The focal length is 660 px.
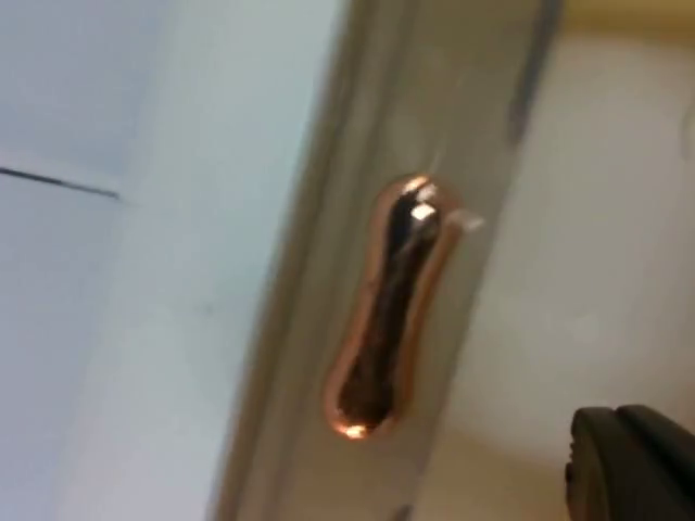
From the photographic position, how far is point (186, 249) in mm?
444

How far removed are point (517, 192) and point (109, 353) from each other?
0.29 metres

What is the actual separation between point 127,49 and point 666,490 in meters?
0.39

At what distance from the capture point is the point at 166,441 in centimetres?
43.8

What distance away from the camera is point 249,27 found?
0.43 m

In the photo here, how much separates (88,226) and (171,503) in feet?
0.60

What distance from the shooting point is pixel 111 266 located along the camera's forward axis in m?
0.44

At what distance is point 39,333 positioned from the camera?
0.41m

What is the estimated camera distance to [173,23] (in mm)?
422

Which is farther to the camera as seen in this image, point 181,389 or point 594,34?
point 181,389

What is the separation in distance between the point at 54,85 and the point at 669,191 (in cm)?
32.7

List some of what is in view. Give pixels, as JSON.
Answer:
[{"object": "copper handle", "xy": [387, 310]}]

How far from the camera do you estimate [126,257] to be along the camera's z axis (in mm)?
447

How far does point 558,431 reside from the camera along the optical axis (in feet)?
1.09

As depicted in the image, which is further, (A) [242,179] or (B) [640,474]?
(A) [242,179]

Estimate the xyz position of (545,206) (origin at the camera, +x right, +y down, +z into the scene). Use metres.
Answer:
(0.099, -0.034, 0.343)

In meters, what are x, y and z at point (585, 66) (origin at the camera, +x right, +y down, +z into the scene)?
(0.117, -0.103, 0.337)

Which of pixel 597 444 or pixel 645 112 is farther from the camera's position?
pixel 645 112
